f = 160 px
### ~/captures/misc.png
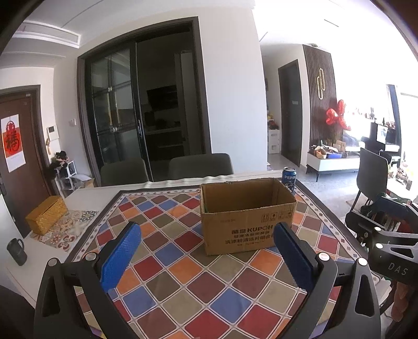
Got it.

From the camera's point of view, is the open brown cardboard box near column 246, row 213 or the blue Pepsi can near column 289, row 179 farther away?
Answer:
The blue Pepsi can
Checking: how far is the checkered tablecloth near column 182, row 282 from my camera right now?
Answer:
Around 12.9 inches
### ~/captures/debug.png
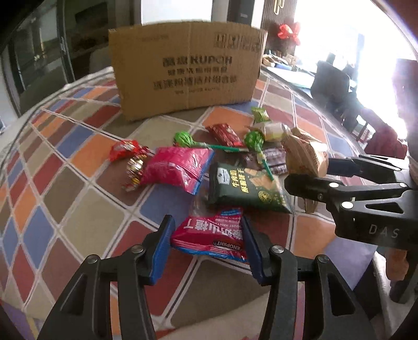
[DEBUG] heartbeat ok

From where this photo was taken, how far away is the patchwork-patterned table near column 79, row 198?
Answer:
Around 5.8 inches
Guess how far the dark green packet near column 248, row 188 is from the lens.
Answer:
Around 5.5 inches
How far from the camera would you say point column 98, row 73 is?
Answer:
Around 18.1 inches
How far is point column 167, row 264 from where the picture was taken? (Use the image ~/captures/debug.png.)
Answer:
Around 4.7 inches
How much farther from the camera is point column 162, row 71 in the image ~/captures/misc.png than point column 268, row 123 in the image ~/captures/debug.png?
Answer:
81.1 inches
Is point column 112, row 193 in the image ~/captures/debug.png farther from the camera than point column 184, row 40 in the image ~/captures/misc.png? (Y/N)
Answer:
N
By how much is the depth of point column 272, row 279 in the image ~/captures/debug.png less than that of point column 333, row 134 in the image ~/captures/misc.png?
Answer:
80.5 inches
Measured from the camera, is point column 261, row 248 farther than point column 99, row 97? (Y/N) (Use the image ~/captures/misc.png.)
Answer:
N
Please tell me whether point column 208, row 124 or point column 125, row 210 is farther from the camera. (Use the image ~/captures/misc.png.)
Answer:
Point column 208, row 124
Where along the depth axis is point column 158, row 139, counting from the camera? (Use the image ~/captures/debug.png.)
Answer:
Around 8.1 inches
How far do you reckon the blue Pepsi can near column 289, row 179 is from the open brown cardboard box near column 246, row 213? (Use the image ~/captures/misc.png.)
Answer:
Around 15.1 inches
